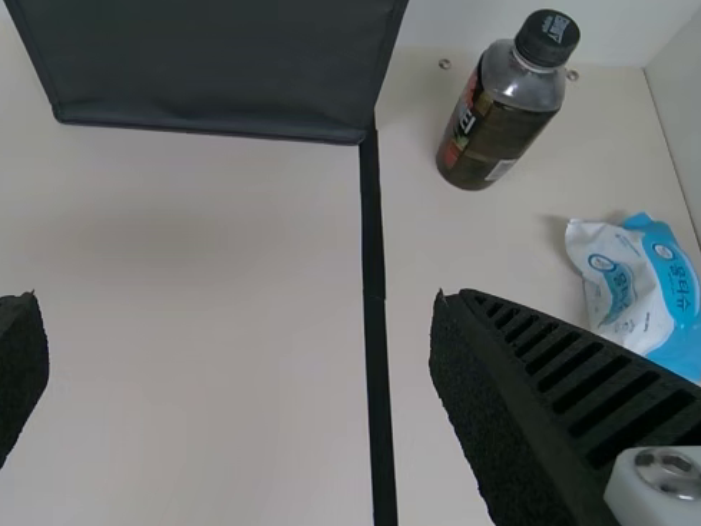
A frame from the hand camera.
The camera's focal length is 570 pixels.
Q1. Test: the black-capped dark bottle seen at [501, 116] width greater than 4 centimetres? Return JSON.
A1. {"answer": true}

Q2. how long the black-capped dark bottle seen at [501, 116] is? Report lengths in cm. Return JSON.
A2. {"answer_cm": 16.5}

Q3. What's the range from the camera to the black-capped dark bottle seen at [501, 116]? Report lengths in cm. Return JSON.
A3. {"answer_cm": 43.1}

